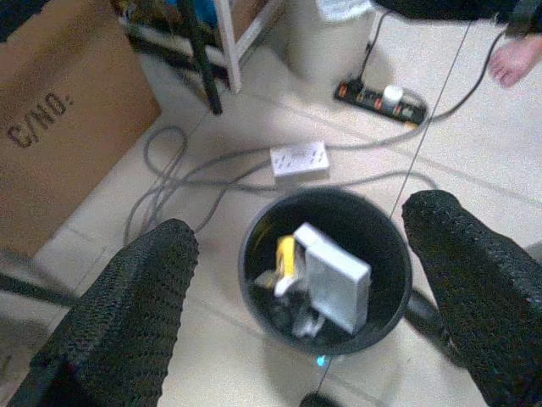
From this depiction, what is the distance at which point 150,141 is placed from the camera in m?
0.880

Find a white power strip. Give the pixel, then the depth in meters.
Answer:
(296, 158), 0.799 meters

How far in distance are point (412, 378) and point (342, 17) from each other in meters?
0.732

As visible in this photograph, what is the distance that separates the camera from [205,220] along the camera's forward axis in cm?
78.5

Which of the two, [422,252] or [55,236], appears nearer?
[422,252]

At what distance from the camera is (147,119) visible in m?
0.876

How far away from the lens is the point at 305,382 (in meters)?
0.636

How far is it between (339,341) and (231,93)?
26.27 inches

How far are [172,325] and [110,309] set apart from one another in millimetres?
24

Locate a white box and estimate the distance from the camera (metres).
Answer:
(334,275), 0.518 metres

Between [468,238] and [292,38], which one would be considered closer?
[468,238]

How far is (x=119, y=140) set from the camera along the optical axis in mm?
826

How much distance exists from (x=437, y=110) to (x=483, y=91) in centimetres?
14.8

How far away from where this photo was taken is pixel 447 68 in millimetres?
954

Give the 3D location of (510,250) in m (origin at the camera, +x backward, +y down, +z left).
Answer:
(-0.066, 0.009, -0.046)

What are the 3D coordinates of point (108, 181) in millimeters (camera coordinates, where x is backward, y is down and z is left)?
(-838, -55, 398)

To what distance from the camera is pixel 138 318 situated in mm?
67

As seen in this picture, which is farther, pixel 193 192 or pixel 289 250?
pixel 193 192

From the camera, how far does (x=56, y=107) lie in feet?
2.097
